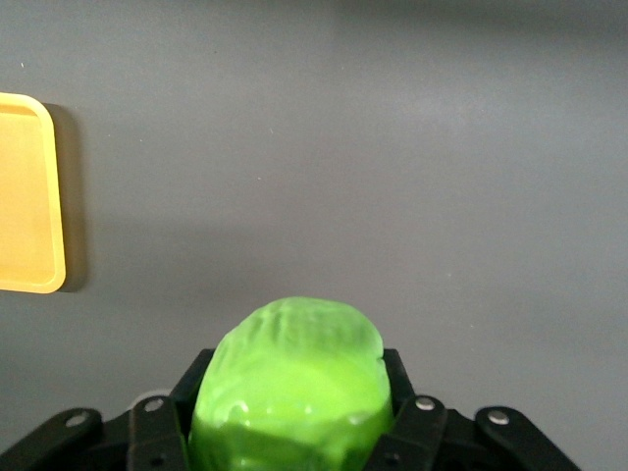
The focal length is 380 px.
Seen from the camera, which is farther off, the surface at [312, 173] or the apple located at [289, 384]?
The surface at [312, 173]
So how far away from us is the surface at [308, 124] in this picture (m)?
0.485 metres
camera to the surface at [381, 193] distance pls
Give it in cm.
50.3 centimetres
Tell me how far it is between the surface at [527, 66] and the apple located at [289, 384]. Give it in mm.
501 millimetres
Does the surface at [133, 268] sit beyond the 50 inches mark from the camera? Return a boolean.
False
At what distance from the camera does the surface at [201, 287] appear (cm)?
54.5 centimetres
